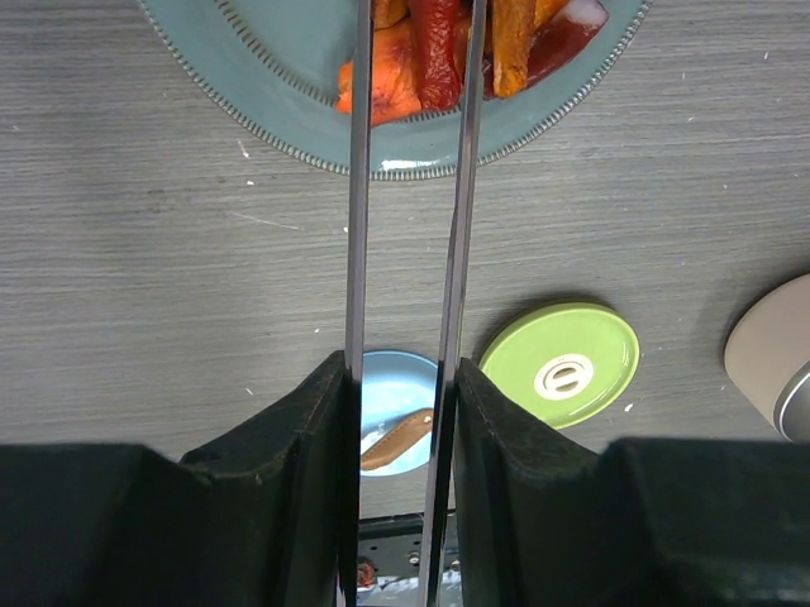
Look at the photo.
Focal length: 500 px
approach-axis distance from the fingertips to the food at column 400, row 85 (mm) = 122
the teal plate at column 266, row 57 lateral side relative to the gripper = left
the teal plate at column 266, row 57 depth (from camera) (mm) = 209
